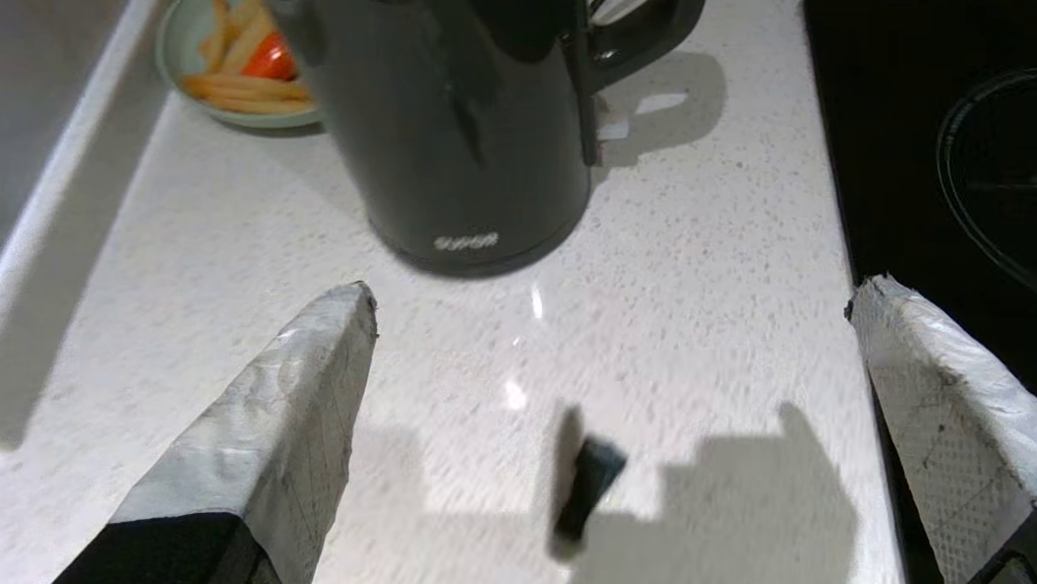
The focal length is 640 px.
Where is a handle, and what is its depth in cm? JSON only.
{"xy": [634, 41], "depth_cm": 30.8}
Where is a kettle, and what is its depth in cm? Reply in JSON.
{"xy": [459, 61], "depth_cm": 24.9}
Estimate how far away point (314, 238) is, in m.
0.390
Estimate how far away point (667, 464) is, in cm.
31.8
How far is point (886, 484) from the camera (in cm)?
30.6
